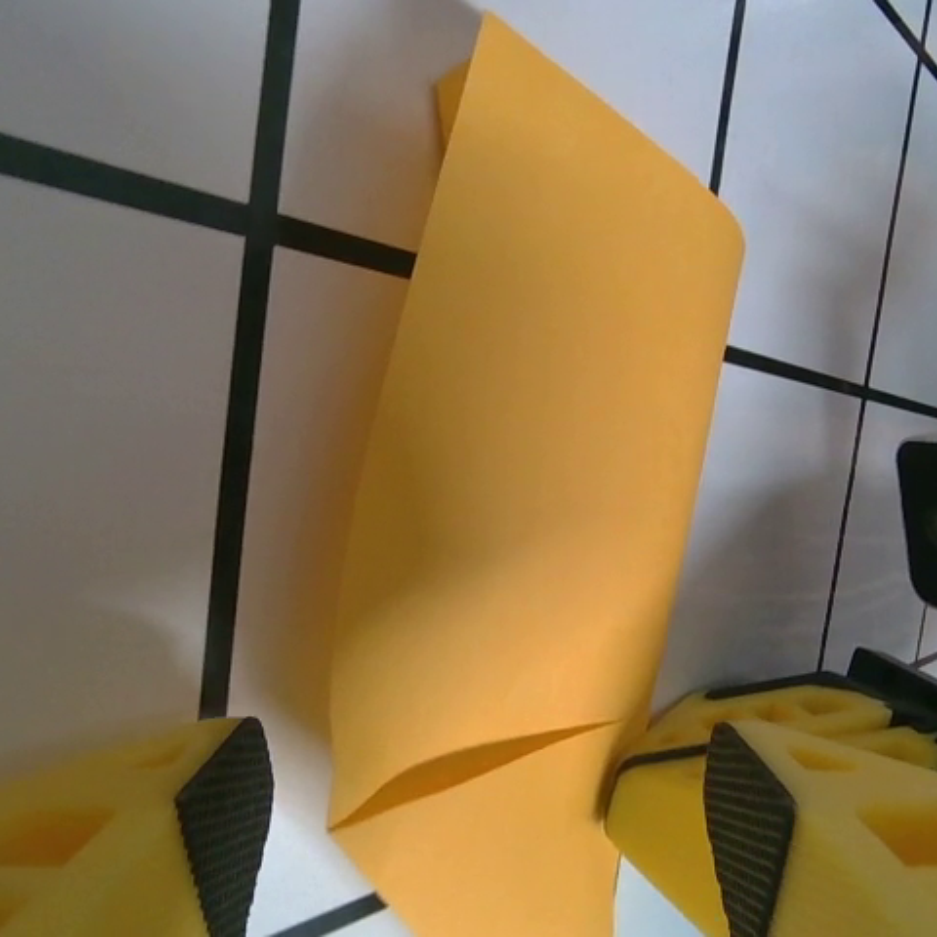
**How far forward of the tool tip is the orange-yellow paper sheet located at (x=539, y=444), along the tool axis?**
4.3 cm

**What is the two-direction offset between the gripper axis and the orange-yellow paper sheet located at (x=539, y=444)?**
right 0.8 cm, then up 2.2 cm

